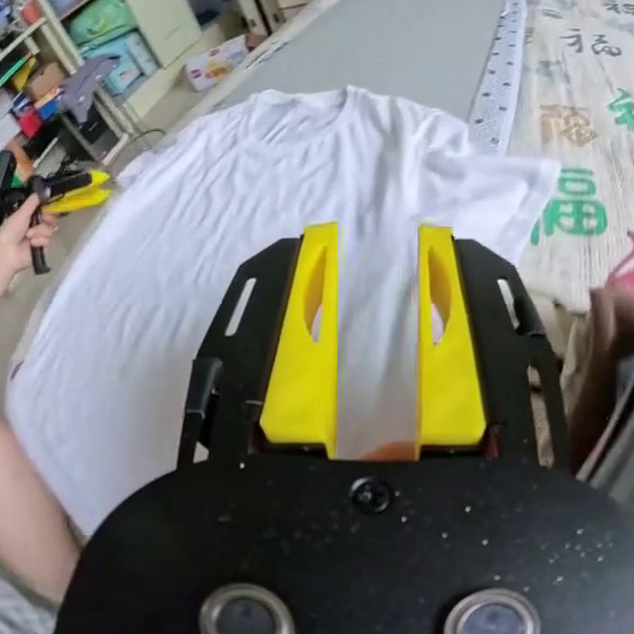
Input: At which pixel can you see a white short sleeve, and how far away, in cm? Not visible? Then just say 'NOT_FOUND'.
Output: (280,213), 39 centimeters
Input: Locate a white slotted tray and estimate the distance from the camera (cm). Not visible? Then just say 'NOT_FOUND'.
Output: NOT_FOUND
